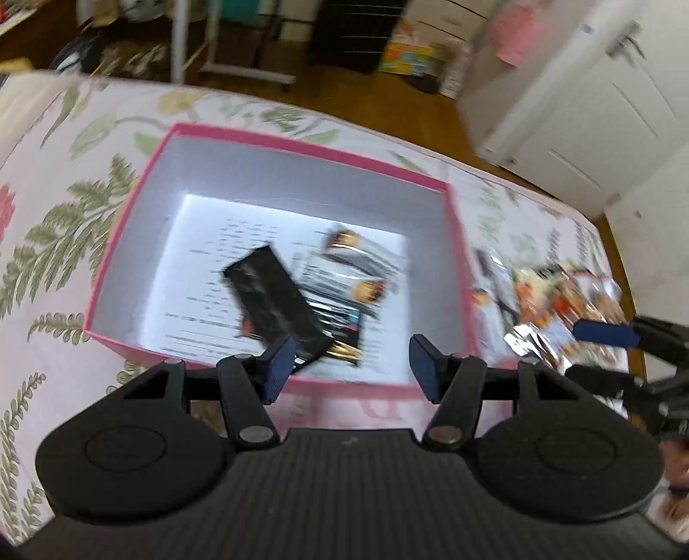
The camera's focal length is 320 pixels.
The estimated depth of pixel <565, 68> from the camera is 0.862 m.
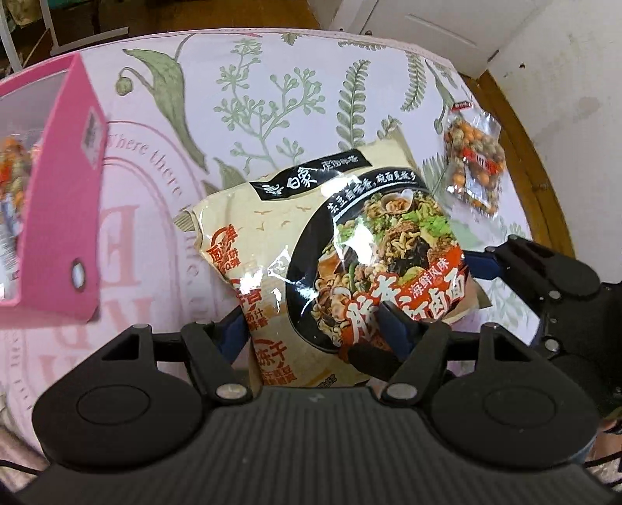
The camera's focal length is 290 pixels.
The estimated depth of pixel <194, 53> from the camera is 0.301 m.
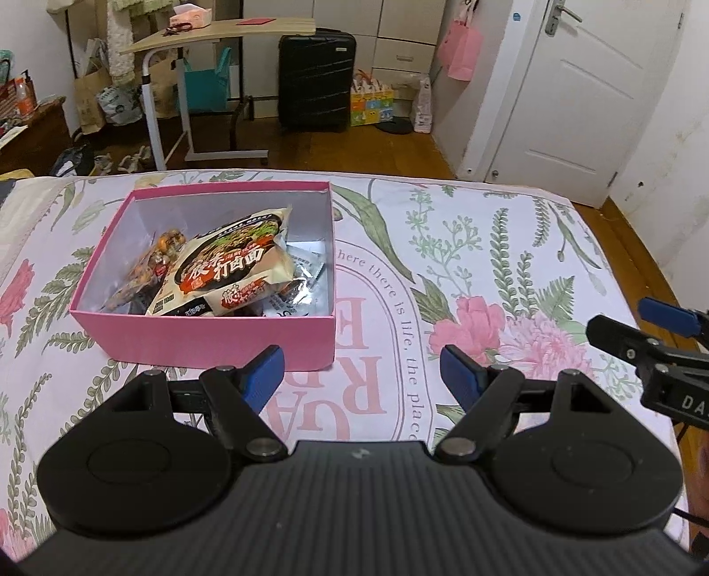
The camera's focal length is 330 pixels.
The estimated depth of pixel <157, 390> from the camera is 0.078 m.
